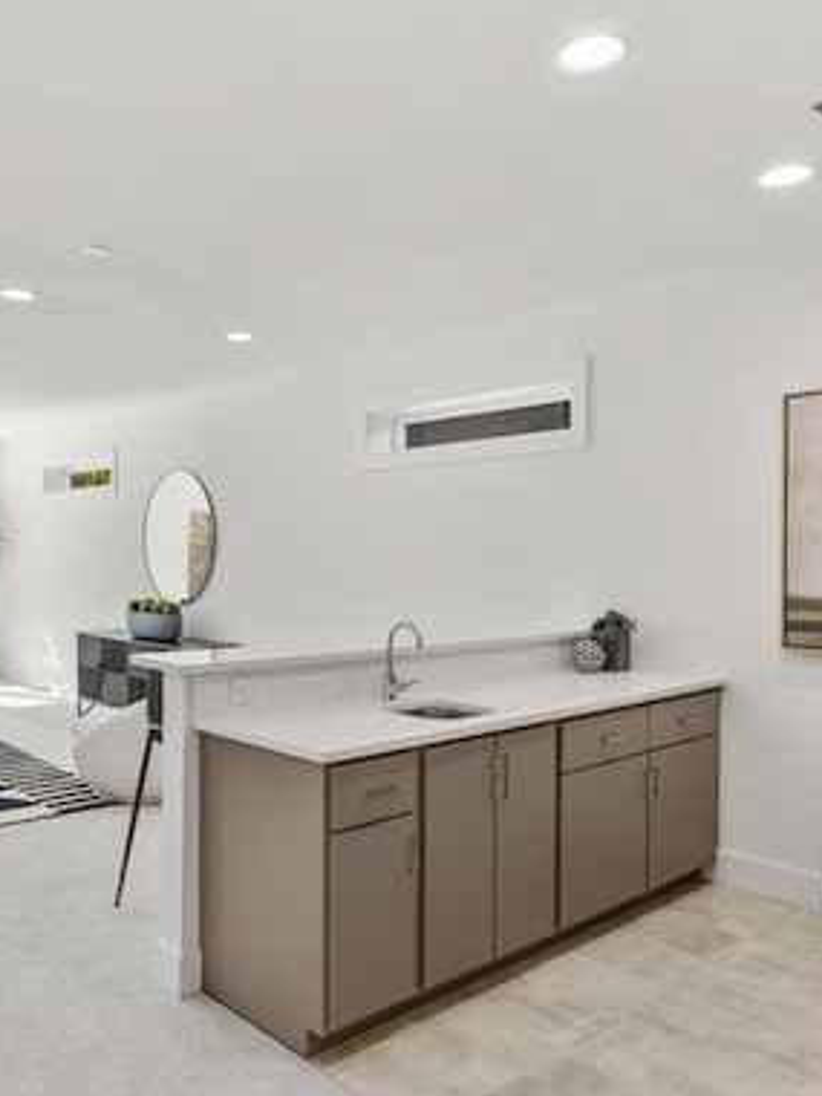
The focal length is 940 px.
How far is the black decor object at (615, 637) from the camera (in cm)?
416.0
